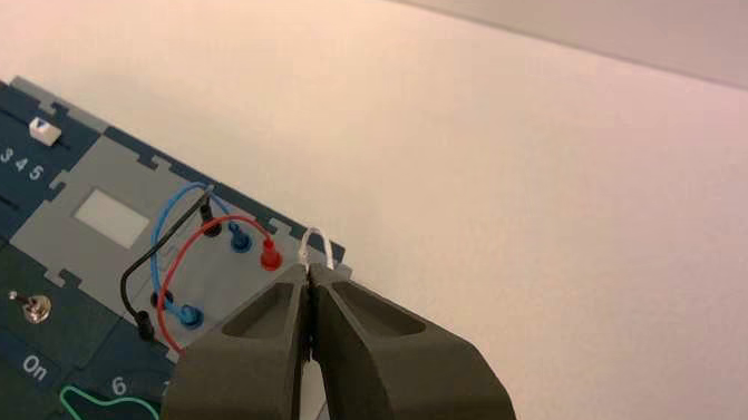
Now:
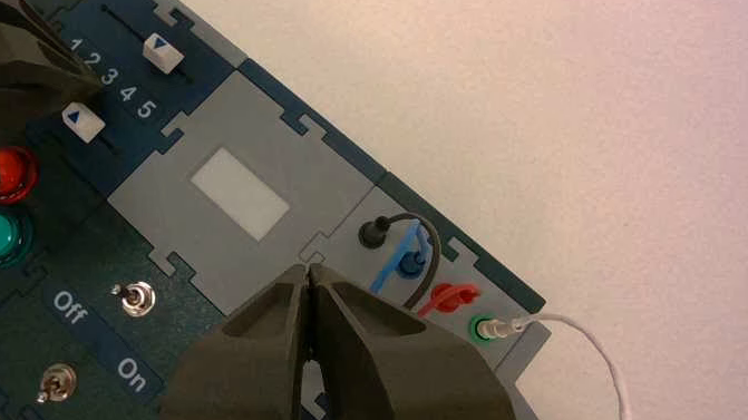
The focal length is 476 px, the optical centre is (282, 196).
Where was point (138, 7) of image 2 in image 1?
[26, 105]
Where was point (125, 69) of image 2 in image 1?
[18, 148]
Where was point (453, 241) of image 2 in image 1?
[272, 220]
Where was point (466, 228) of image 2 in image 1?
[314, 229]
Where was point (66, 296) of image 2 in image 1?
out of view
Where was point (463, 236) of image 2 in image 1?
[278, 215]
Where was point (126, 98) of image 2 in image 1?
[20, 168]
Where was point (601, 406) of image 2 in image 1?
hidden
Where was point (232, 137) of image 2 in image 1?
[102, 180]
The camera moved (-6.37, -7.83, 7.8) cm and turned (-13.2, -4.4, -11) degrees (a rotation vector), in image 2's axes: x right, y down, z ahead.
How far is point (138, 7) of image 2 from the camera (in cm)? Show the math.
Match in image 1: (26, 105)
Lens distortion: small
Corrected for the turn = (26, 105) rotated by (13.2, 4.4, 11) degrees = (85, -57)
Disparity in y = -57 - 7 = -64 px
Pixels from centre = -57 - 196 = -253 px
Depth = (focal length × move down - pixels from centre × move ahead) / disparity = (476 × (-7.83) - (-253) × 7.8) / (-64) = (-3727.08 - (-1973.4)) / (-64) = -1753.68 / (-64) = 27.4 cm
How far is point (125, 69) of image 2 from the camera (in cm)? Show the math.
Match in image 1: (18, 148)
Lens distortion: small
Corrected for the turn = (18, 148) rotated by (13.2, 4.4, 11) degrees = (74, -11)
Disparity in y = -11 - 69 = -80 px
Pixels from centre = -11 - 196 = -207 px
Depth = (focal length × move down - pixels from centre × move ahead) / disparity = (476 × (-7.83) - (-207) × 7.8) / (-80) = (-3727.08 - (-1614.6)) / (-80) = -2112.48 / (-80) = 26.4 cm
